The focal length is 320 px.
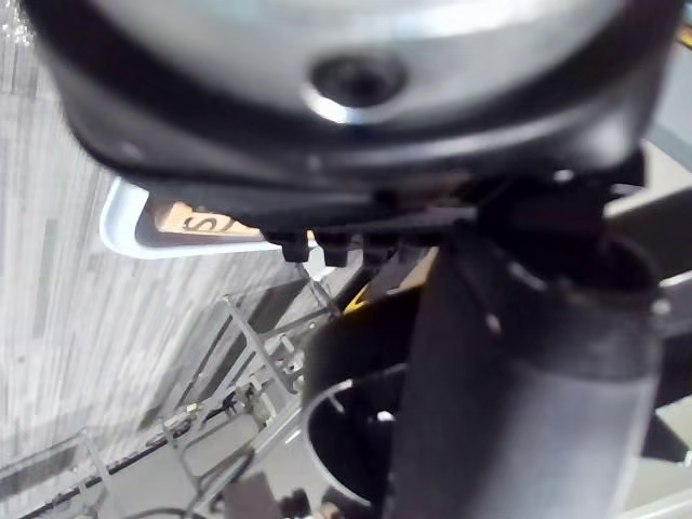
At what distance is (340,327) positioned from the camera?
5.54 inches

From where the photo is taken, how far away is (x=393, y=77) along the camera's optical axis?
0.04 meters

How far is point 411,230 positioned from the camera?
83 millimetres

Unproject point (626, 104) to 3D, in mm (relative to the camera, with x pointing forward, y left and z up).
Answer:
(40, -33, 22)

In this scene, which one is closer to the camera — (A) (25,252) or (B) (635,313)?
(B) (635,313)

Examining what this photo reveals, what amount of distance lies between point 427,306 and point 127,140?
56 millimetres

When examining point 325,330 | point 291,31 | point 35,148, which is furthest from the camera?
point 35,148

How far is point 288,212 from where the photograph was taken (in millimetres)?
69

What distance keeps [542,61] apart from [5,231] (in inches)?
48.93

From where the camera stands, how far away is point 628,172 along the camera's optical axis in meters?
0.05

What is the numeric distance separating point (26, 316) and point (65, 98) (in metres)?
1.52

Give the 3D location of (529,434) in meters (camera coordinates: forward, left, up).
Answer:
(0.048, -0.025, -0.023)

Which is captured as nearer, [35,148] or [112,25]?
[112,25]

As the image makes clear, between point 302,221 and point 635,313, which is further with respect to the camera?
point 302,221

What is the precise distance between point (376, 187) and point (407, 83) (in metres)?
0.01

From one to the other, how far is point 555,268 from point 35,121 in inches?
41.57

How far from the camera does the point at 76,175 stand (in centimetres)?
84.3

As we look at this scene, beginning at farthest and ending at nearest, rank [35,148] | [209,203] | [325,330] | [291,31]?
[35,148], [325,330], [209,203], [291,31]

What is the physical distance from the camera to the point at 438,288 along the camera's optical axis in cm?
6.0

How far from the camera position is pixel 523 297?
0.151 feet

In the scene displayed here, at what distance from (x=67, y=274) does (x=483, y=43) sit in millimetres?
1423

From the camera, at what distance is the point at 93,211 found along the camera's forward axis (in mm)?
953

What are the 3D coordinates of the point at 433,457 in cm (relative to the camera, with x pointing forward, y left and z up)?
(6.2, -1.4, -3.5)
